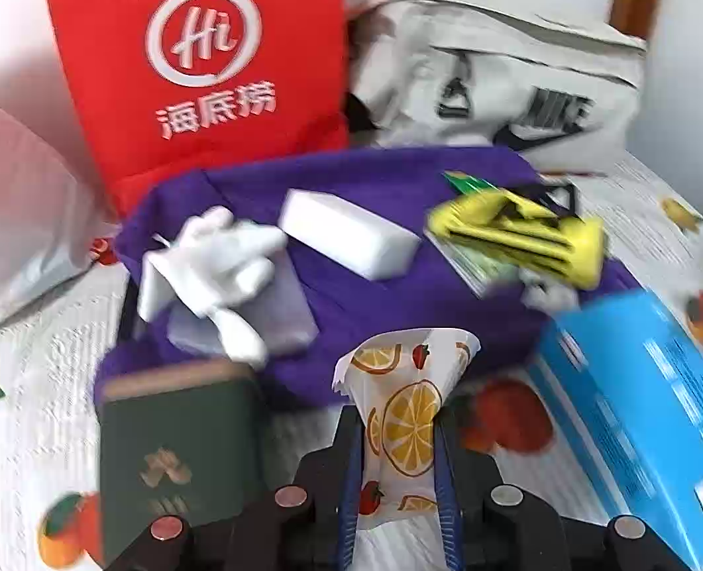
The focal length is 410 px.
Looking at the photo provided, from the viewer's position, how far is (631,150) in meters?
0.566

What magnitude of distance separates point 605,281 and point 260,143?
0.296 m

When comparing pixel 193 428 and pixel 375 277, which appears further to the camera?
pixel 375 277

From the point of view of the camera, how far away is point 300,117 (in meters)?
0.330

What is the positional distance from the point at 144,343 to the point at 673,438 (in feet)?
0.971

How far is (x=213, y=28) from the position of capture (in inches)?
9.75

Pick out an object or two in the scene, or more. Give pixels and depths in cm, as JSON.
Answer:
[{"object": "fruit-print packet", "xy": [405, 405], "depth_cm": 11.6}]

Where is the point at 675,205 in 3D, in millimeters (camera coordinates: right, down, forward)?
(392, -109, 378)

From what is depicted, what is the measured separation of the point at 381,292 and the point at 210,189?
0.172 m

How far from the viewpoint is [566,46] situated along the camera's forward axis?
0.318m

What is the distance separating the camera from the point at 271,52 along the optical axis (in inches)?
11.01

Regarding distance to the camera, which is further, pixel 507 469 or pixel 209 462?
pixel 507 469

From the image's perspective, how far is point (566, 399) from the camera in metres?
0.196

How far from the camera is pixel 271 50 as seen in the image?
0.914 feet

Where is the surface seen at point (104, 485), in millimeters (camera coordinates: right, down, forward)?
(-107, 80, 133)

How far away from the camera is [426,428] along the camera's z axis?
112 millimetres

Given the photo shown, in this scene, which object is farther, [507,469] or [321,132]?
[321,132]

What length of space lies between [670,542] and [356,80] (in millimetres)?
411
